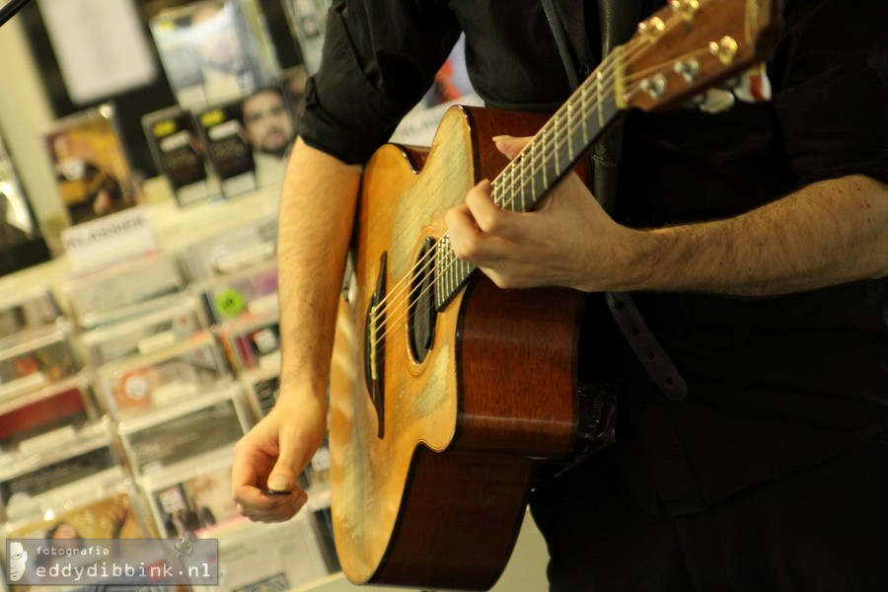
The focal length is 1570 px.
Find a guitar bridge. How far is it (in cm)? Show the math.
Pixel: (376, 348)
Edge pixels: (378, 435), (384, 252)
Apparent size = √((384 - 378)² + (435 - 252)²) = 183 px
Physical size ≈ 16.0 cm
Depth = focal length · physical size / apparent size = 1570 · 16.0 / 183 = 137.3 cm
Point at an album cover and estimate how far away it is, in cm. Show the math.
Pixel: (163, 376)
Edge pixels: (104, 395), (222, 356)
Apparent size = √((222 - 104)² + (395 - 356)²) = 124 px
Physical size ≈ 14.4 cm
Depth = focal length · physical size / apparent size = 1570 · 14.4 / 124 = 182.3 cm
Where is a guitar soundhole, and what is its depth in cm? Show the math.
Pixel: (422, 304)
Edge pixels: (418, 362), (426, 238)
Apparent size = √((426 - 418)² + (362 - 238)²) = 124 px
Physical size ≈ 9.9 cm
Depth = focal length · physical size / apparent size = 1570 · 9.9 / 124 = 125.3 cm
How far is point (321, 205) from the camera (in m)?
1.463
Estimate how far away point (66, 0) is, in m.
1.876
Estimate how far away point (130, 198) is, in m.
1.842
